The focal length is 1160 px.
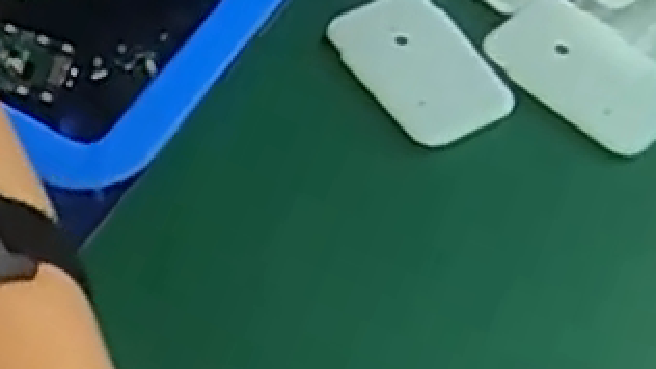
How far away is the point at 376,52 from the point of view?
426 millimetres

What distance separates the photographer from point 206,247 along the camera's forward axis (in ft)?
1.314

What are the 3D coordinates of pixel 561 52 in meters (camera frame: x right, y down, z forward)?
(0.084, -0.048, 0.423)

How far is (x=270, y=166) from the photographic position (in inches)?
16.22

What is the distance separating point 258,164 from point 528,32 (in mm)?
110

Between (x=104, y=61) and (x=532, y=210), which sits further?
(x=104, y=61)

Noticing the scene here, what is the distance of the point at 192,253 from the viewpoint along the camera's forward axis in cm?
40.2

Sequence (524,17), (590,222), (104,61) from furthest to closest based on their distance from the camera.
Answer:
(104,61) > (524,17) > (590,222)

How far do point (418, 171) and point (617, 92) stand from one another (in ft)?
0.255

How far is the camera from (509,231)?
38.5cm

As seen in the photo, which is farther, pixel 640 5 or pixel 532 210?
pixel 640 5

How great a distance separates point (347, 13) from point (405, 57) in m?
0.028

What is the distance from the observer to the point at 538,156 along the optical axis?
0.407 metres

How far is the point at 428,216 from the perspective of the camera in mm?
390

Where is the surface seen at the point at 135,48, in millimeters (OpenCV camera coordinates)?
(-93, -66, 555)

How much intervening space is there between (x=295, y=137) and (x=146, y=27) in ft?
0.561

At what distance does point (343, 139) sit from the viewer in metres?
0.414

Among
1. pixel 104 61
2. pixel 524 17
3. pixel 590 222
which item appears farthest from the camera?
pixel 104 61

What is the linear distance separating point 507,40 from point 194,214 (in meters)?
0.130

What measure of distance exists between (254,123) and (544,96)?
4.14 inches

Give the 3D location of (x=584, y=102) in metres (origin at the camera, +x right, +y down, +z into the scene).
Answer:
(0.090, -0.029, 0.416)

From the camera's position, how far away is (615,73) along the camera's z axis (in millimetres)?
421
